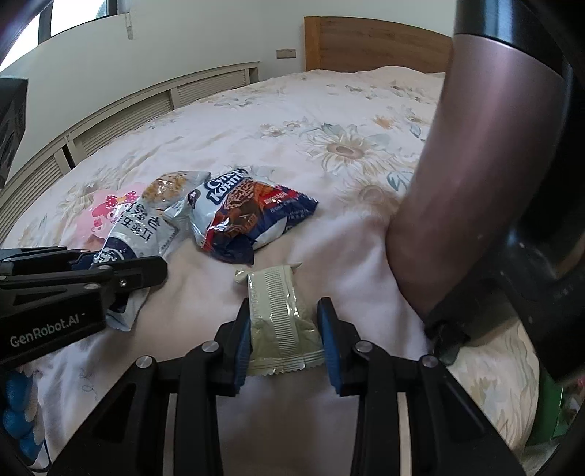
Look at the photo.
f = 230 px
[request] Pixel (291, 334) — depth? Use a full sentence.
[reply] The camera is separated from pixel (291, 334) by 9.6 centimeters.
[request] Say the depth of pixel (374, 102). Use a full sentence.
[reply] Measured from the camera, pixel (374, 102) is 51.4 centimeters away.
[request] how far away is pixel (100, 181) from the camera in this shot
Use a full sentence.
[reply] Looking through the camera, pixel (100, 181) is about 24.9 centimeters away.
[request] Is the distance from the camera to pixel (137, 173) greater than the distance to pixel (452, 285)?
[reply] yes
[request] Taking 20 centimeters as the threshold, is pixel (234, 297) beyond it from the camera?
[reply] no
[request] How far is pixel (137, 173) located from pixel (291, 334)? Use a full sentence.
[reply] The estimated distance from pixel (291, 334) to pixel (137, 173) is 28.9 centimeters.
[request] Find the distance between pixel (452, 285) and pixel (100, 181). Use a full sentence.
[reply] Going straight from pixel (452, 285) to pixel (100, 181) covers 42.2 centimeters.
